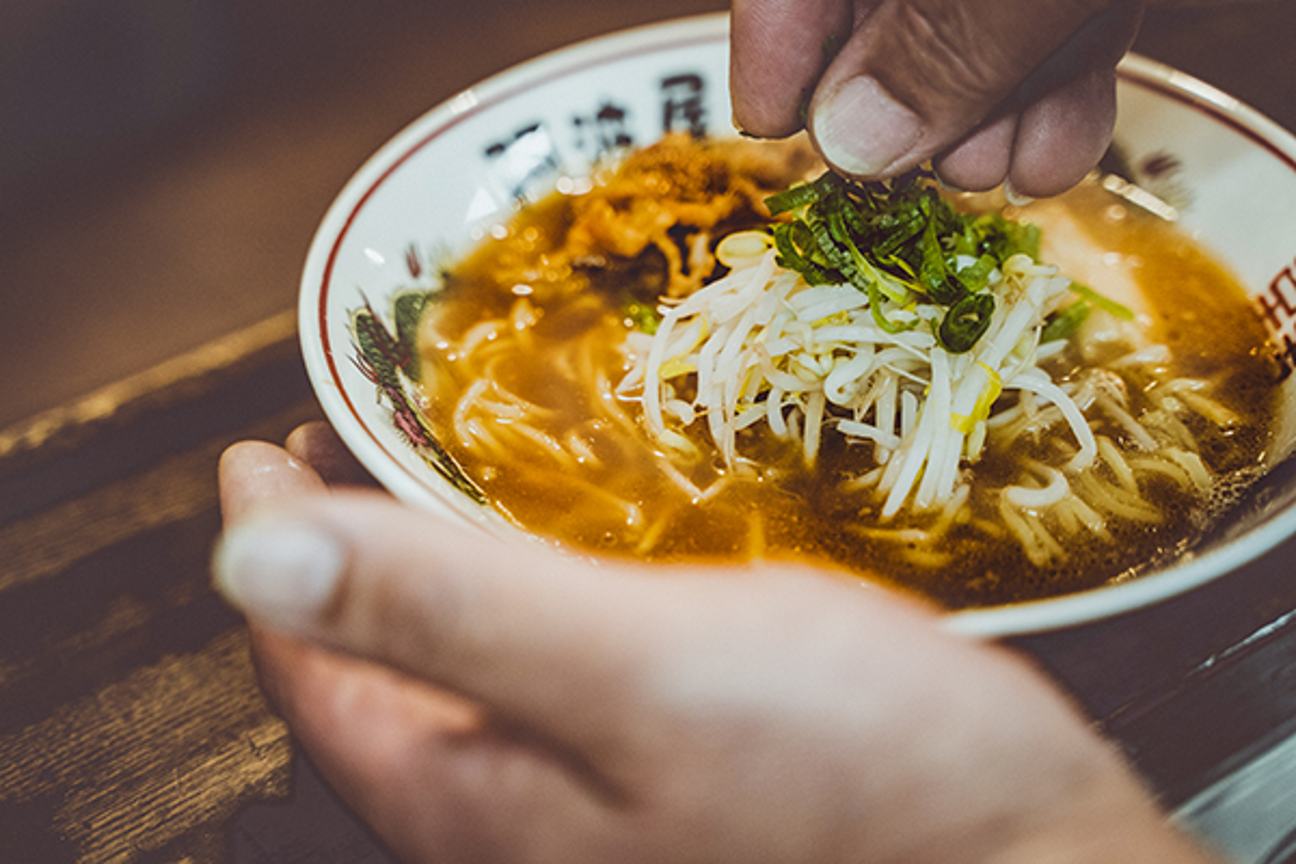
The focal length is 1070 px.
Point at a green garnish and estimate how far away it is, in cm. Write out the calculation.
Position in the image: (899, 249)
Endpoints: (765, 204), (1037, 260)
Apparent span = sqrt((1037 - 765)**2 + (260 - 204)**2) = 278 px
Physical span ~ 5.0 cm
Depth = focal length * physical span / apparent span = 1070 * 5.0 / 278 = 19.2 cm
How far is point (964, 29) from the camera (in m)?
0.16
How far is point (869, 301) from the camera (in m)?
0.19
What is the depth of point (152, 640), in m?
0.18
